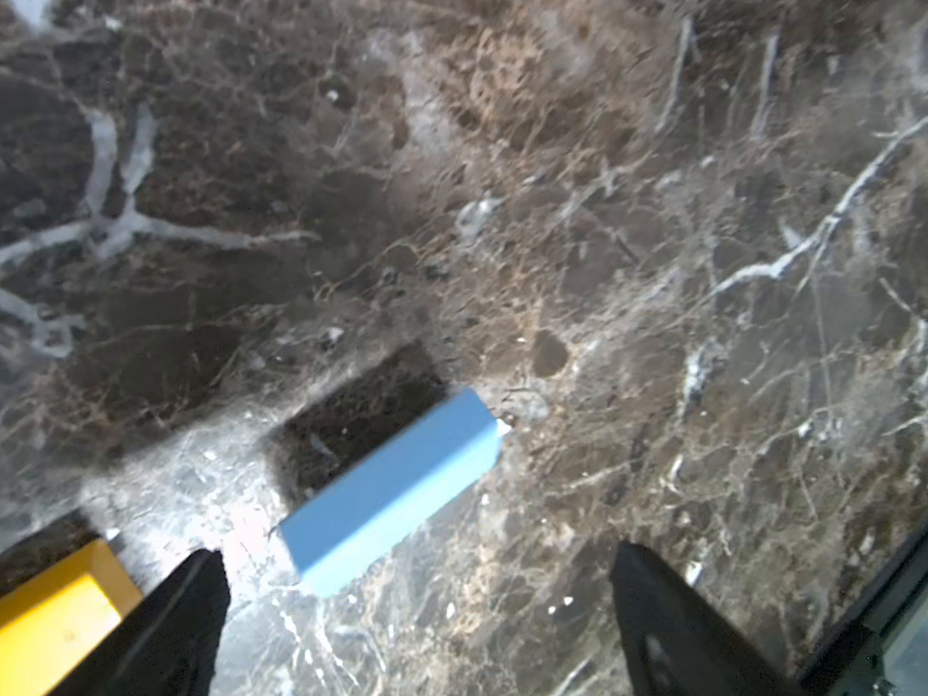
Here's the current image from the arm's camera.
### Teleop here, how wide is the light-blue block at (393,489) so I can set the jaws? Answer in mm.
21 millimeters

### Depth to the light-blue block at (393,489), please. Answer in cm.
11.7 centimeters

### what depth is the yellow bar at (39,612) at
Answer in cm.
9.9 centimeters

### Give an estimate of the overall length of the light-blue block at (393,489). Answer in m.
0.058 meters

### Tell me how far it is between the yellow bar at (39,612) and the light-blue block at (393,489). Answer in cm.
7.7 centimeters

